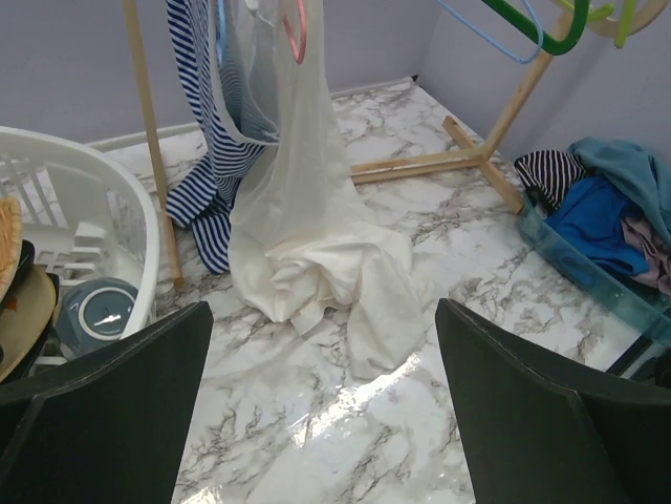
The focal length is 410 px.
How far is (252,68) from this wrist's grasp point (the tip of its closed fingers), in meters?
0.26

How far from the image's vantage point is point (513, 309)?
0.61m

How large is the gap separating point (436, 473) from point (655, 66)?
71.0cm

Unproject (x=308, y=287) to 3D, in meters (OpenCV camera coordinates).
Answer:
(-0.036, 0.037, 0.507)

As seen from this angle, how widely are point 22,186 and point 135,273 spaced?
163mm

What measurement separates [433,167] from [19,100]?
2.163ft

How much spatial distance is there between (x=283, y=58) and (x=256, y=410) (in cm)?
35.9

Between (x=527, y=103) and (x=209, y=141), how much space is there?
69.6 centimetres

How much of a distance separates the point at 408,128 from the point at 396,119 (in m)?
0.04

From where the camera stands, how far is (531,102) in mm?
833

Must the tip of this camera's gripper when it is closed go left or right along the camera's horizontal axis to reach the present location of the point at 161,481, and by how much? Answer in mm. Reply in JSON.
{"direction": "left", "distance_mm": 41}

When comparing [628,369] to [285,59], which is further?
[628,369]

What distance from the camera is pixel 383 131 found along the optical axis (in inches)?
32.83

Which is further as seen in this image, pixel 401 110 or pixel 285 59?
pixel 401 110

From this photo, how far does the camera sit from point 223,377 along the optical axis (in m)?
0.47

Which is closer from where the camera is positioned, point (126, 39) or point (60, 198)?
point (60, 198)

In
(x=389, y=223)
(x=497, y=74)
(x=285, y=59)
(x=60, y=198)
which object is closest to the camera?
(x=285, y=59)

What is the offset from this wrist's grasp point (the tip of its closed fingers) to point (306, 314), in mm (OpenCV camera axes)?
(-33, 52, 360)

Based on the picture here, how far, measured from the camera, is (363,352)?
1.667ft

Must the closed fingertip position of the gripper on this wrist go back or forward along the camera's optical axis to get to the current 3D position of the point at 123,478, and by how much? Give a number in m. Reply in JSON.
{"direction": "back", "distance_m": 0.059}

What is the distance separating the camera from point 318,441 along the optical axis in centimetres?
45.2

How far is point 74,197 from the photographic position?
0.48m

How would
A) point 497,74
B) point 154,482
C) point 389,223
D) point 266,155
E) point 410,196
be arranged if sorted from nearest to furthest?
1. point 154,482
2. point 266,155
3. point 389,223
4. point 410,196
5. point 497,74

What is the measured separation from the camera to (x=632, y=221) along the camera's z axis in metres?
0.62

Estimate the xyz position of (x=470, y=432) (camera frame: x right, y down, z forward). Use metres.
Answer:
(0.037, 0.048, 0.113)

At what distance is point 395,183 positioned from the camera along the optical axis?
742mm

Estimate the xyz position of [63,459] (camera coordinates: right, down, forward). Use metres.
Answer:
(-0.048, 0.035, 0.071)
